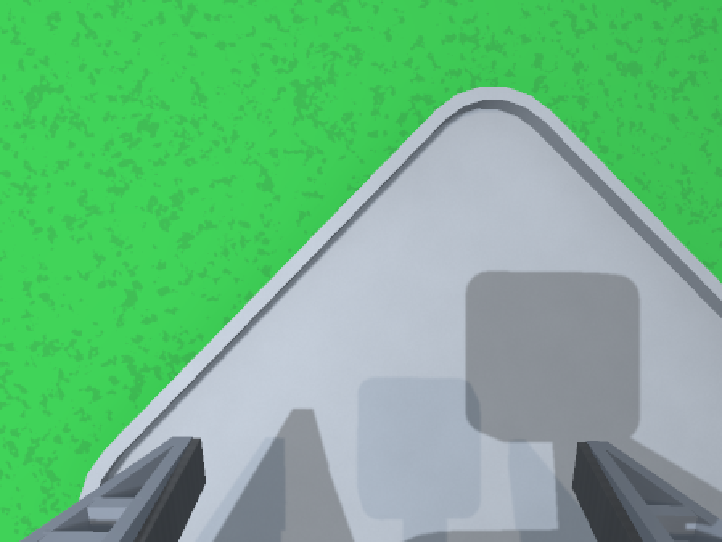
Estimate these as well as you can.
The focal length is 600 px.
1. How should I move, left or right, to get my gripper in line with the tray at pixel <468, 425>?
right
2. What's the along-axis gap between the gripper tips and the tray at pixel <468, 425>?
9.2 centimeters
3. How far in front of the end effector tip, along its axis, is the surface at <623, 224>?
12.9 centimeters
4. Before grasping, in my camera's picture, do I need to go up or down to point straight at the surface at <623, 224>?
up
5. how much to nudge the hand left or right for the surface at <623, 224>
9.2 centimeters to the right
